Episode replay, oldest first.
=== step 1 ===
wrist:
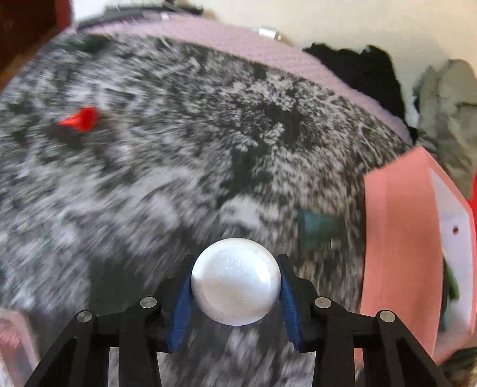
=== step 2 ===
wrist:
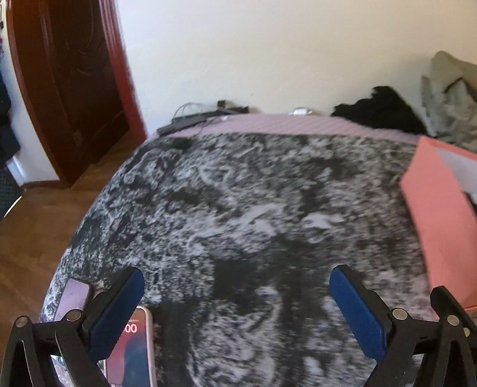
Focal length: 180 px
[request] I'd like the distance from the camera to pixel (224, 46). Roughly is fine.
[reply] 55 cm.
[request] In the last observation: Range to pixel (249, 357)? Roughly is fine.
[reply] 18 cm.
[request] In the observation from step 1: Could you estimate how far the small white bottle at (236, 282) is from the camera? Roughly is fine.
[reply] 9 cm.
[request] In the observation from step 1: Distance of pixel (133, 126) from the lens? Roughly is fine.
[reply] 23 cm.
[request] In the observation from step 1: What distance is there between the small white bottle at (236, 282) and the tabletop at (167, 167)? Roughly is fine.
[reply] 18 cm.
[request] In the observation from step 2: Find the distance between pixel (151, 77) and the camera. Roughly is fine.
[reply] 66 cm.
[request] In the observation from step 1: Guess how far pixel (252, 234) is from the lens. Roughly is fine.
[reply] 23 cm.
